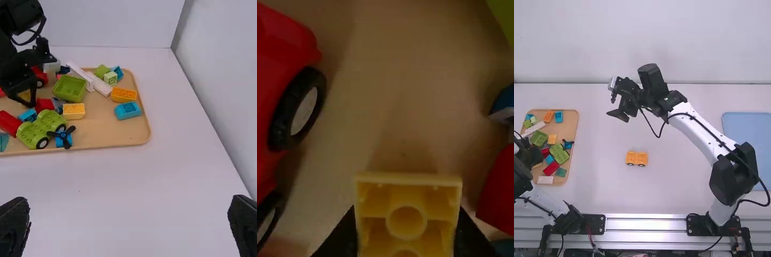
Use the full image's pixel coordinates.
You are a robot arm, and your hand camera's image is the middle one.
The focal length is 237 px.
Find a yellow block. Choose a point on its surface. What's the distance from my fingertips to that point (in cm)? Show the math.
Where the fingertips would meet: pixel (405, 217), depth ≈ 9.5 cm
Yellow block: pixel (406, 222), depth ≈ 7.1 cm
Forward = object depth - fingertip depth = 7.1 - 9.5 = -2.4 cm
Right of the fingertips ≈ 0.0 cm
Down from the fingertips ≈ -0.7 cm
Distance = sqrt(forward^2 + right^2 + down^2) = sqrt((-2.4)^2 + 0.0^2 + (-0.7)^2) = 2.5 cm
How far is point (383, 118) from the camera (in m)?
0.089
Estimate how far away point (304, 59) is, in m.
0.064
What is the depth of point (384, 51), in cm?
8.3
